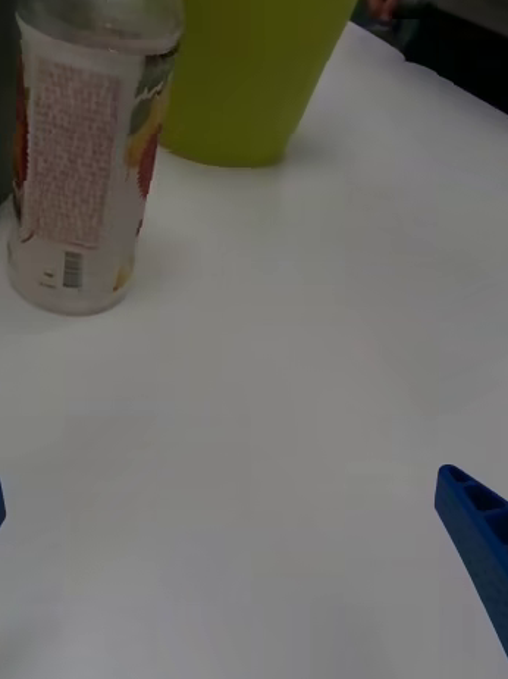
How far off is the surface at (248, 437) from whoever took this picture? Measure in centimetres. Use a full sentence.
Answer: The distance between the lens and the surface at (248, 437) is 27.9 cm.
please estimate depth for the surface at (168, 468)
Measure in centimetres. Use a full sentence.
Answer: From where the picture was taken, the surface at (168, 468) is about 25.4 cm away.
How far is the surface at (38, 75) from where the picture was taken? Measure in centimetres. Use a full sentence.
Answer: Along the camera's viewing axis, the surface at (38, 75) is 22.2 cm out.
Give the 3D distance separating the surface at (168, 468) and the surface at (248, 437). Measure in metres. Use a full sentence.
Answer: The distance separating the surface at (168, 468) and the surface at (248, 437) is roughly 0.044 m.
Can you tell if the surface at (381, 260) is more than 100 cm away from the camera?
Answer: No
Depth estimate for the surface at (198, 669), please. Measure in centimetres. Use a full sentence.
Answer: Looking through the camera, the surface at (198, 669) is about 20.2 cm away.
